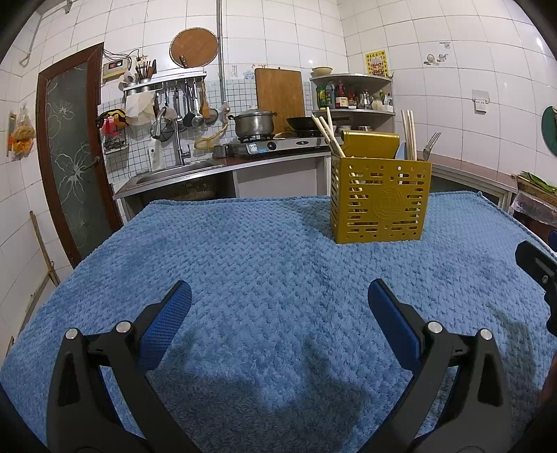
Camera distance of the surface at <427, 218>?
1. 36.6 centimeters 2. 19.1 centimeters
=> 1. 36.6 centimeters
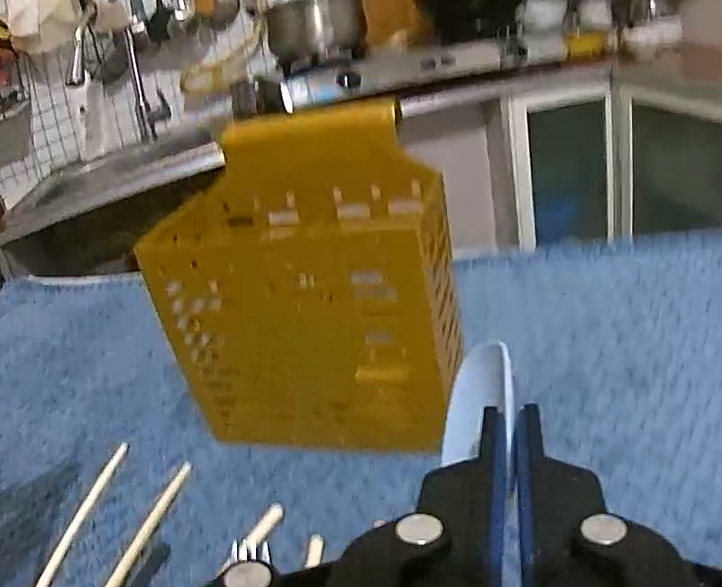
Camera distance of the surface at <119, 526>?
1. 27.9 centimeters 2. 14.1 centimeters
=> 1. 27.9 centimeters
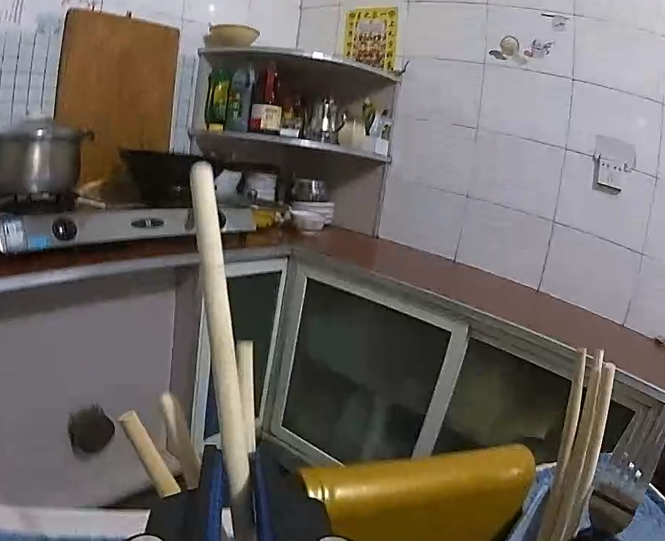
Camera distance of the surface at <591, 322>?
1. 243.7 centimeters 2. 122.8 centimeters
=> 2. 122.8 centimeters
